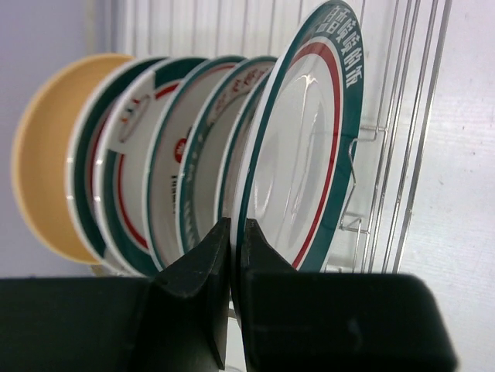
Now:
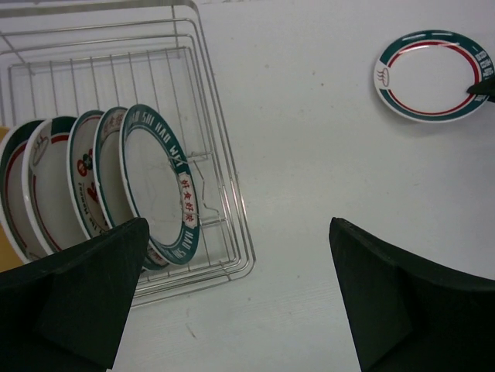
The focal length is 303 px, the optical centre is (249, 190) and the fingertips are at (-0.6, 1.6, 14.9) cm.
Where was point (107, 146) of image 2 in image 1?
[217, 127]
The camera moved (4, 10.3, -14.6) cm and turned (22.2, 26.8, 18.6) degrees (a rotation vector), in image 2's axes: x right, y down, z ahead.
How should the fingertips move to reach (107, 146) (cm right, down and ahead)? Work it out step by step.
In image 1: (217, 127)
Lens distortion: small
With the camera's turn undone = (217, 127) rotated by (-22.2, -26.8, -18.6) degrees = (52, 289)
Shift in y = 289 - 146 = 143 px
Pixels from centre = 289 - 190 = 99 px
Depth = (focal length * move down - pixels from centre * move ahead) / shift = (303 * 10.3 - 99 * (-14.6)) / 143 = (3120.9 - (-1445.4)) / 143 = 4566.3 / 143 = 31.9 cm
Right of the camera = (x - centre x) * depth / focal length = (107 - 249) * 31.9 / 303 = -14.9 cm
Down from the camera = (y - centre y) * depth / focal length = (146 - 190) * 31.9 / 303 = -4.6 cm
From the fingertips = (right, down, depth) - fingertips = (-14.9, -4.6, 31.9) - (-0.6, 1.6, 14.9) = (-14.3, -6.2, 17.0) cm
Between the fingers? no
